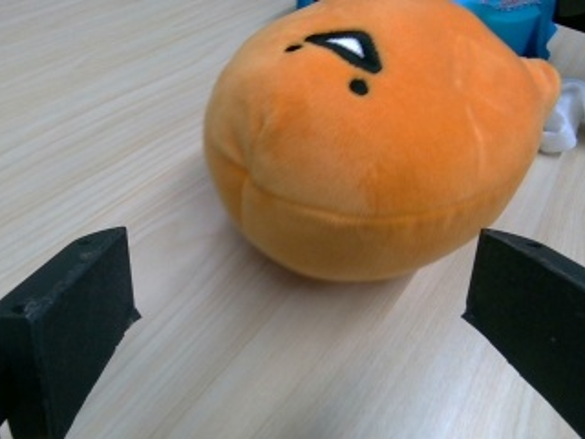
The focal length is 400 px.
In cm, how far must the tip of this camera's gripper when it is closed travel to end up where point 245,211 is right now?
3.9

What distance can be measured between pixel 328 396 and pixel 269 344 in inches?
1.21

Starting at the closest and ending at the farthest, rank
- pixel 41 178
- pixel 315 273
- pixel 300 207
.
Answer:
pixel 300 207
pixel 315 273
pixel 41 178

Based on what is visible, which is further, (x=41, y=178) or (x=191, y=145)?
(x=191, y=145)

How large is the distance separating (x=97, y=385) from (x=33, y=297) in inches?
4.04

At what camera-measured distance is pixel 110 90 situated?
270 mm

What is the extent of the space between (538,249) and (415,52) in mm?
82

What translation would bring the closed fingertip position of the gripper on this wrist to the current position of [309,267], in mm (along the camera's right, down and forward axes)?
(5, 11, 39)

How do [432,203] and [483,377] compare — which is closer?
[432,203]

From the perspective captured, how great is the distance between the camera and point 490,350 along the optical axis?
0.180 meters

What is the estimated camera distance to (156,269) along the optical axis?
0.183m

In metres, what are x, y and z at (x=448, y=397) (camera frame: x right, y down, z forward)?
(0.063, 0.072, 0.164)

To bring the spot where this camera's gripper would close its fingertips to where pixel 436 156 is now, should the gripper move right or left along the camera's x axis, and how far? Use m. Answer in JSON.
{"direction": "right", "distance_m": 0.044}

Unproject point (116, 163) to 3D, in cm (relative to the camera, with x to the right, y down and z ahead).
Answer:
(-10.3, -3.2, 22.4)

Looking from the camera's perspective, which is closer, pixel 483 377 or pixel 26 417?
pixel 26 417

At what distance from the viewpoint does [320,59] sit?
12.9 centimetres

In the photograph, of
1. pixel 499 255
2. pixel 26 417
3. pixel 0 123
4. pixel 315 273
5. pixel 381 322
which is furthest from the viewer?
pixel 0 123

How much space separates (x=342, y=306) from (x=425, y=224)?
6.5 centimetres

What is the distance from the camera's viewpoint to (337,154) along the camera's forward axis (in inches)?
4.94

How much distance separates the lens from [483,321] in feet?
0.314

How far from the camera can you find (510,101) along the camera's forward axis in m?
0.148

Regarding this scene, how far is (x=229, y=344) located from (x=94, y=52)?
262 millimetres

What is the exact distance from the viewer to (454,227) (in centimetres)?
14.4

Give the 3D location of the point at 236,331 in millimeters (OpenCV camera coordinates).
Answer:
(-24, 48, 169)

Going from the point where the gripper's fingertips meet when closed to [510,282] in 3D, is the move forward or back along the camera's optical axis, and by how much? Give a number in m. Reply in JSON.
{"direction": "back", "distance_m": 0.027}

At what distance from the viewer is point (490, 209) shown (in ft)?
0.495

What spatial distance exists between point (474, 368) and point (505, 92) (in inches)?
4.42
